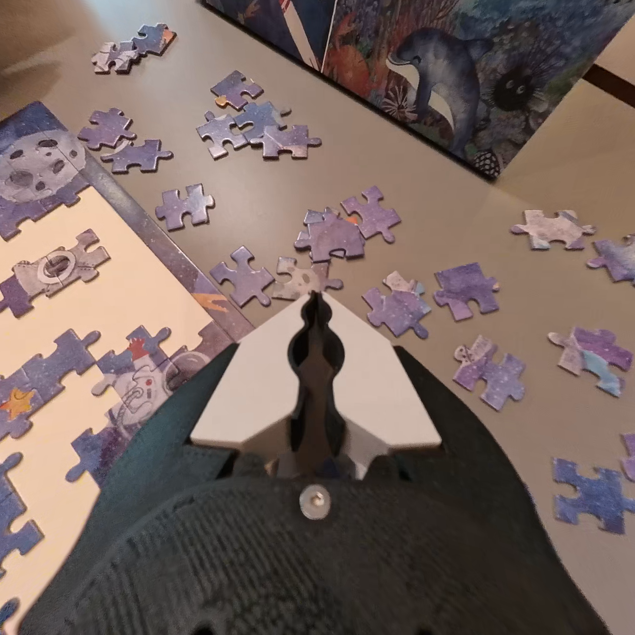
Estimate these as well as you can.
<question>Quick one: the spot at pixel (237,329) nearer the lens than the spot at pixel (249,344)?</question>
<answer>No.</answer>
<question>Depth of the spot at pixel (16,8) minus depth of the spot at pixel (20,328)?</question>
<answer>0.078 metres.</answer>
<question>Give me the depth of the board at (103,275).</question>
<answer>0.164 metres.</answer>
<question>Work out how far the spot at pixel (249,344) is from the board at (103,275).</question>
<answer>0.134 metres.</answer>
<question>Need depth of the spot at pixel (344,204) from the camera.</question>
<answer>0.174 metres.</answer>
<question>Please tell me the depth of the spot at pixel (84,155) as seen from the camera.</question>
<answer>0.189 metres.</answer>
<question>Find the distance between the spot at pixel (603,372) and the camera.</question>
<answer>0.142 metres.</answer>
